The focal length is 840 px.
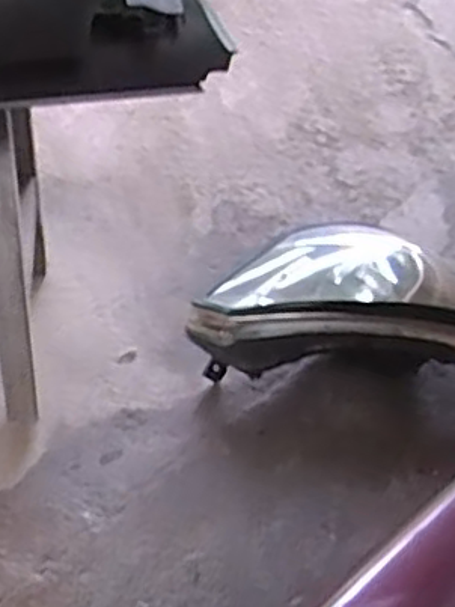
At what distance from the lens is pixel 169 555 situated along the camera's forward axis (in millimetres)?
1199

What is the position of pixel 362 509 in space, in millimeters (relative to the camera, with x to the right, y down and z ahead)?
(206, 316, 1280)

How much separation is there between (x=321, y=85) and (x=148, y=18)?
114.9 cm

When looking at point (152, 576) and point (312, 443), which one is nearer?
point (152, 576)

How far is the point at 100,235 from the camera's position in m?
1.610

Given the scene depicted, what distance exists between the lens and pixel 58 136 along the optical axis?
1.710 m

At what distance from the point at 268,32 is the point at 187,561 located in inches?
51.49

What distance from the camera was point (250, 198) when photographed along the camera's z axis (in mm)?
1704

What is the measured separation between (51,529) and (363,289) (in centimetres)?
63.5

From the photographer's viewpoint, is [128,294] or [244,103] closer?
[128,294]

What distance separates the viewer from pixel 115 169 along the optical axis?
169.8cm

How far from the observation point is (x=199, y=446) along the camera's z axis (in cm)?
133.6

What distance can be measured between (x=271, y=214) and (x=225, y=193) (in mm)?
100

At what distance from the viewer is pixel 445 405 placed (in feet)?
4.663

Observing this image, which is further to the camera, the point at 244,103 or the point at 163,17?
the point at 244,103

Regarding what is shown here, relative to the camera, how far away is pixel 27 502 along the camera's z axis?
1241 millimetres

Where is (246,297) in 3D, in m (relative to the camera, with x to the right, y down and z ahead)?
(0.028, -0.008, 1.327)

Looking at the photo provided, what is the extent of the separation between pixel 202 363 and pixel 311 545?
0.361m

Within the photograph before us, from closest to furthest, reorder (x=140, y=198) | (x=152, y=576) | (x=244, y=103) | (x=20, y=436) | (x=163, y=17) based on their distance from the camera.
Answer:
1. (x=163, y=17)
2. (x=152, y=576)
3. (x=20, y=436)
4. (x=140, y=198)
5. (x=244, y=103)

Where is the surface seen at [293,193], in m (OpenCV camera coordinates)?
(0.128, -0.214, 1.723)

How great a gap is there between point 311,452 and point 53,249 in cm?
60.1

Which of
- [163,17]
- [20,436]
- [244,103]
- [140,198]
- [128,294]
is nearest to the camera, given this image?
[163,17]

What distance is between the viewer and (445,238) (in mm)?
1607
